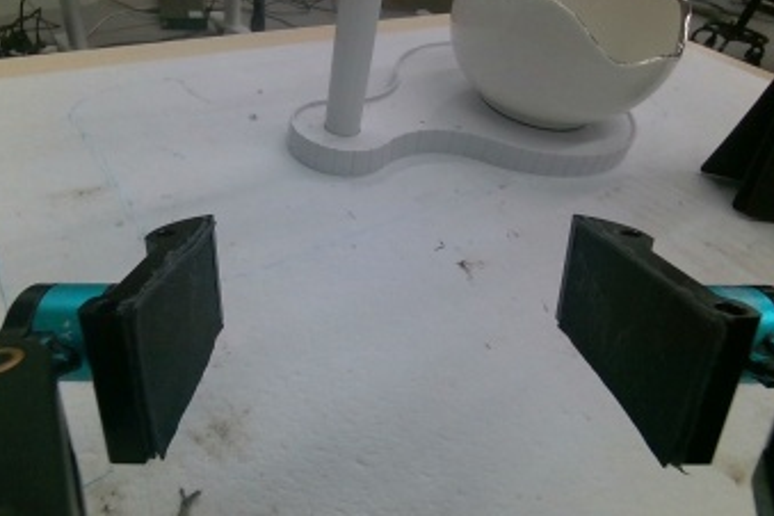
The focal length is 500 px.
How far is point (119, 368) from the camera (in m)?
0.071
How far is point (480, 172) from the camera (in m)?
0.290
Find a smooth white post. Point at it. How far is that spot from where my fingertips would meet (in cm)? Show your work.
Where the fingertips would meet: pixel (389, 275), depth ≈ 11.4 cm
Smooth white post: pixel (355, 30), depth ≈ 24.0 cm
Ahead = object depth - fingertip depth = 24.0 - 11.4 = 12.6 cm
Right of the fingertips ≈ -0.6 cm
Down from the fingertips ≈ -11.0 cm
Distance = √(ahead² + right² + down²) = √(12.6² + (-0.6)² + (-11.0)²) = 16.7 cm
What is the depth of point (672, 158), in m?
0.341
